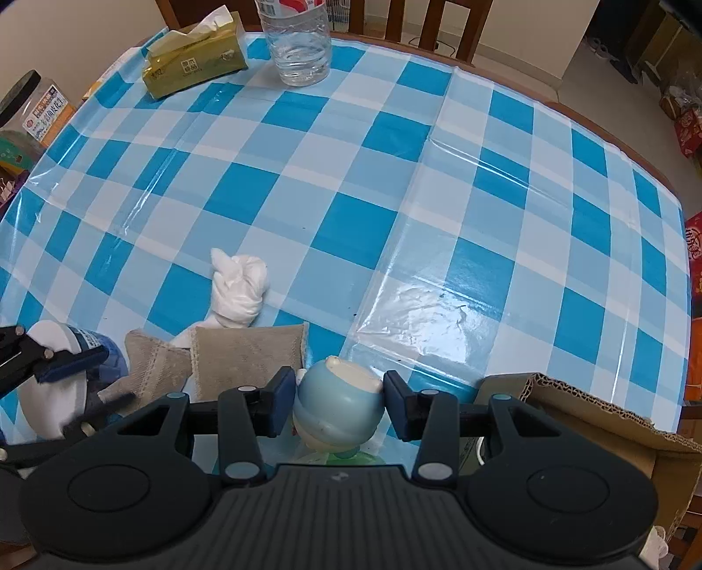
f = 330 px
the point at [277, 304] vs the point at [449, 527] depth delta (metres) = 0.20
farther target (the point at [580, 391], the point at [121, 481]) = point at [580, 391]
depth at the point at [328, 298] (metres) = 0.24
the point at [527, 182] camera depth (metres) = 0.26
the point at [107, 310] depth value (metres) = 0.25
